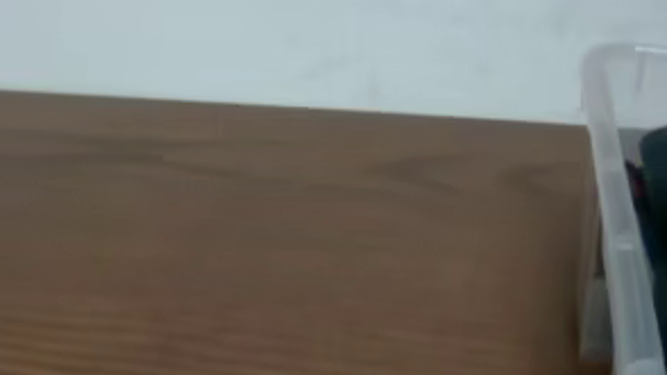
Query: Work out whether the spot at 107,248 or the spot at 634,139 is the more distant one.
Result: The spot at 107,248
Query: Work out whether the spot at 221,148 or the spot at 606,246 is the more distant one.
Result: The spot at 221,148
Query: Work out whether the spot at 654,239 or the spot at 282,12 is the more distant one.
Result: The spot at 282,12
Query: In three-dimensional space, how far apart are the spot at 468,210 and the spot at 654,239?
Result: 22.9cm
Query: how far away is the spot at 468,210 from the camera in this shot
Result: 48.9cm
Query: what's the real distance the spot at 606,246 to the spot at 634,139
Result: 12.1cm
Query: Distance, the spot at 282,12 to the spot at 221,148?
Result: 12.4cm
